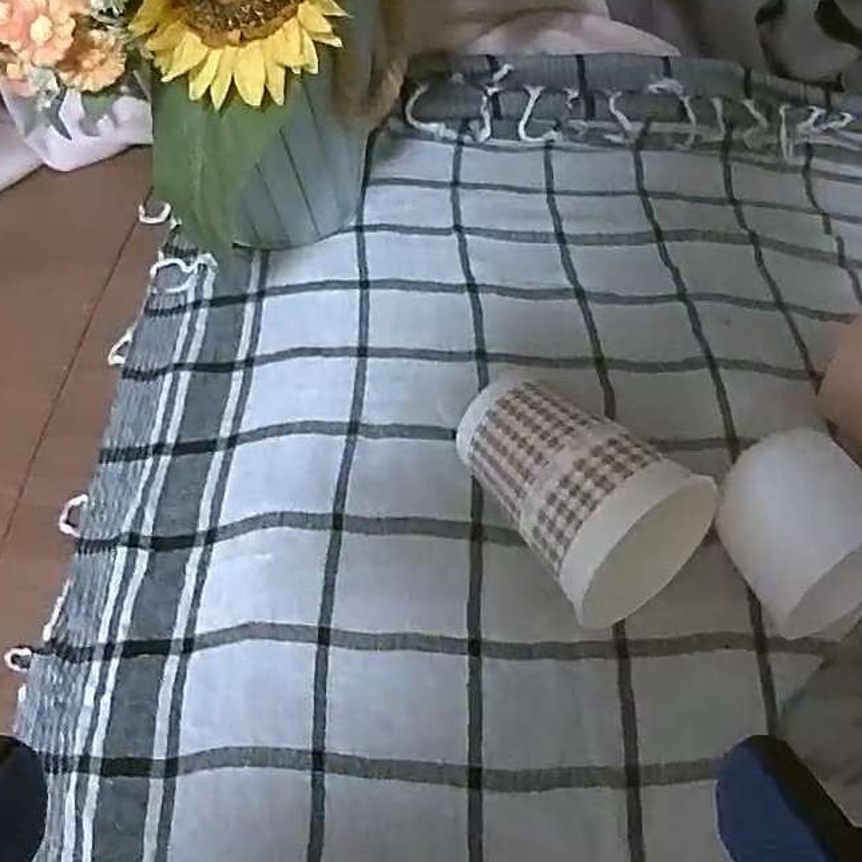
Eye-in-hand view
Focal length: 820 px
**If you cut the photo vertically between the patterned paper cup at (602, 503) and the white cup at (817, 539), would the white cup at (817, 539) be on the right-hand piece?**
yes

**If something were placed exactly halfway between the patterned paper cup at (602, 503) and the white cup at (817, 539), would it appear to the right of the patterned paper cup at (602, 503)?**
yes

